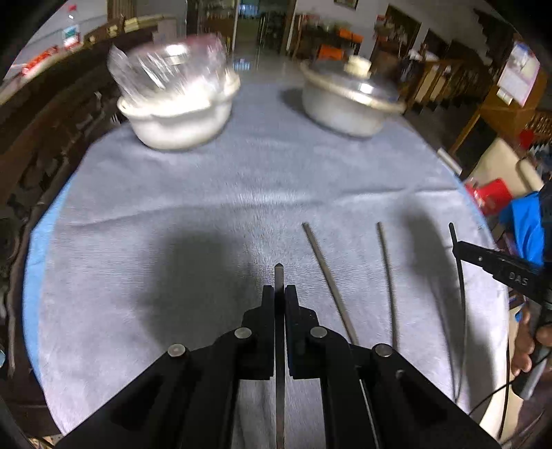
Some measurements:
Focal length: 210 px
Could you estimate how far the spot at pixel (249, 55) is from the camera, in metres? 2.660 metres
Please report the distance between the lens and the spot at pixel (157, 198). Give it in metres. 0.230 metres
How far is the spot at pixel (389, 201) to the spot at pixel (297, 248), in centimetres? 17.8 centimetres
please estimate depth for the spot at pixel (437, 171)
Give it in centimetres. 38.9 centimetres
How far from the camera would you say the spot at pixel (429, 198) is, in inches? 12.6 inches
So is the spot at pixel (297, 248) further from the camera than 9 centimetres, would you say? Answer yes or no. Yes
